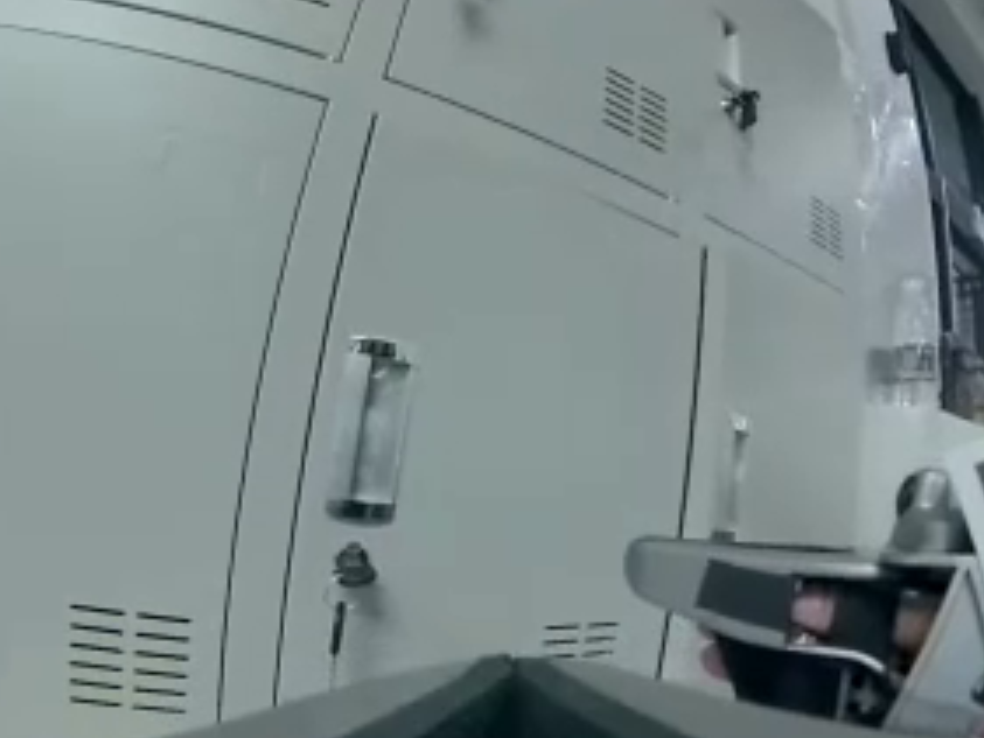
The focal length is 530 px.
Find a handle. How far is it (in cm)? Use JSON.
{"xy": [376, 375], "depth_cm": 30.8}
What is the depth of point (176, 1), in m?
0.256
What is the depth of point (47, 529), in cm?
22.2
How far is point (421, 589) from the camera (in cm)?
31.4
